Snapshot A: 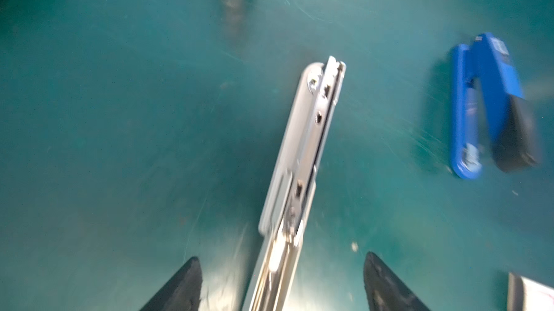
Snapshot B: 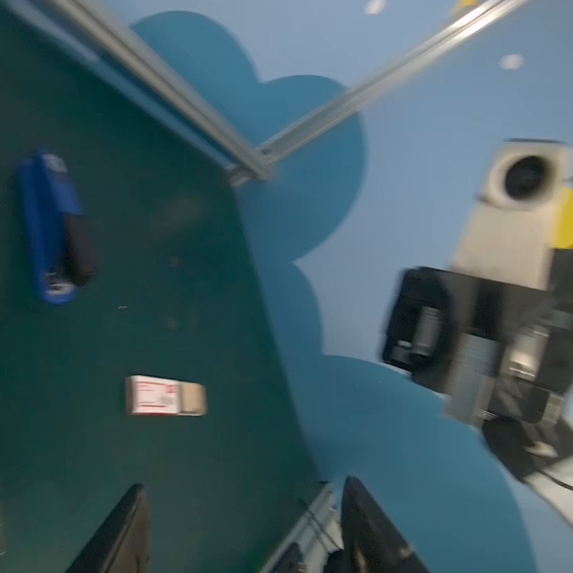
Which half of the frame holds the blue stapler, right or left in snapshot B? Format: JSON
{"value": "left"}
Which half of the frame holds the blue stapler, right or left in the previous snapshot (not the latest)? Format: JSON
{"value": "right"}
